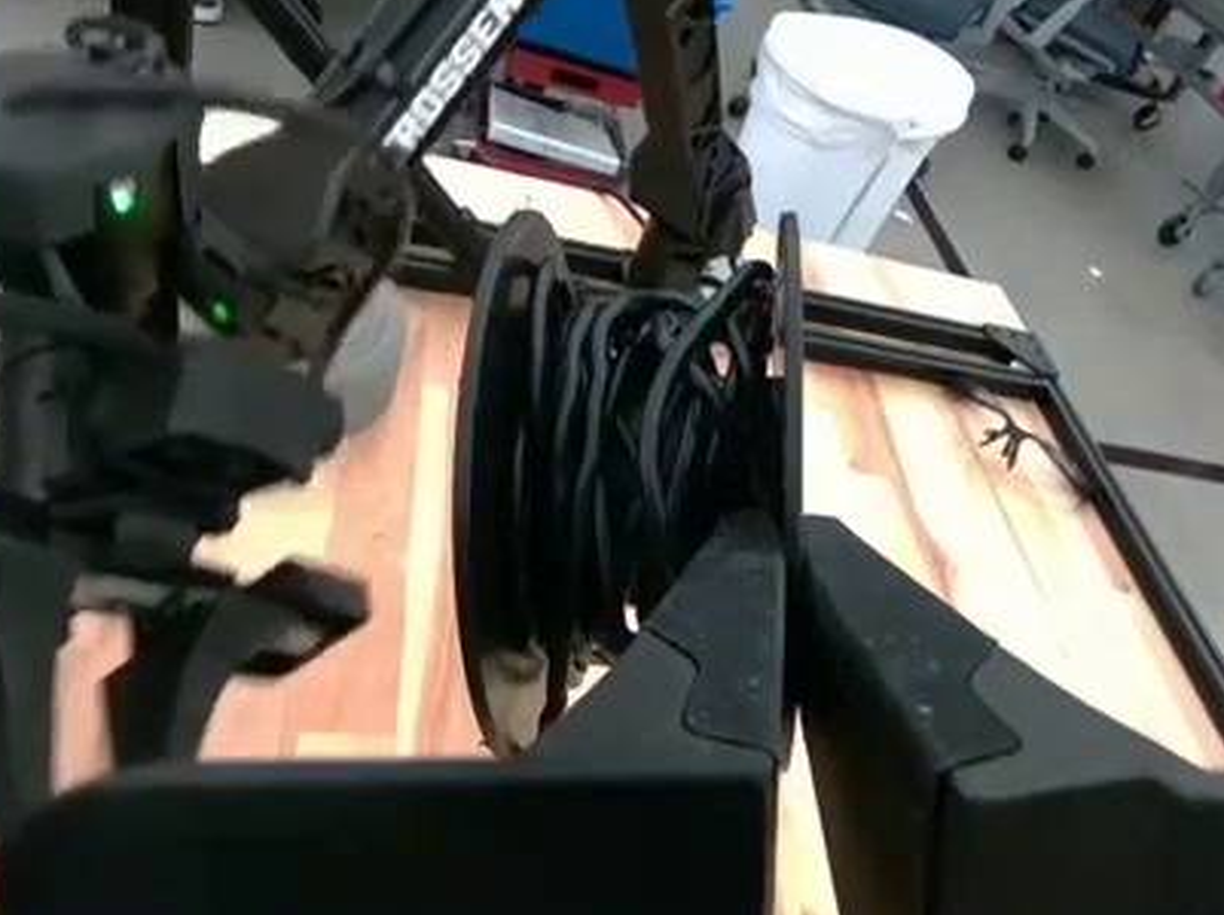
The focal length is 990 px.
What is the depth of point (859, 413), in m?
0.79
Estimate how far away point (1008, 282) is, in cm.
289.1
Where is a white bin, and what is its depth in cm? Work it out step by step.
Location: (862, 93)
Endpoints: (752, 111), (928, 150)
Apparent size = sqrt((928 - 752)^2 + (150 - 111)^2) = 180 px
True size ≈ 36.0 cm
Distance from the camera = focal length * true size / apparent size = 990 * 36.0 / 180 = 198.0 cm
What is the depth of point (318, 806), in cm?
3.4
